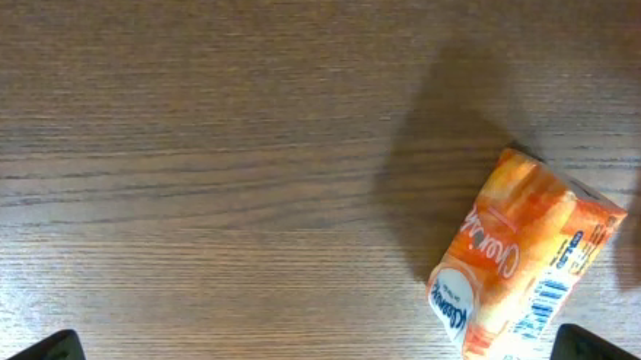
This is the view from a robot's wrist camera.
[request] If the orange packet at x=539, y=226 were pushed to the right in the image, would it end up nearer the photo's centre?
A) no B) yes
[reply] A)
[request] With the camera turning rightward, would whatever is at the centre of the current view leave the shot earlier or later than the orange packet at x=539, y=226?
A) earlier B) later
[reply] A)
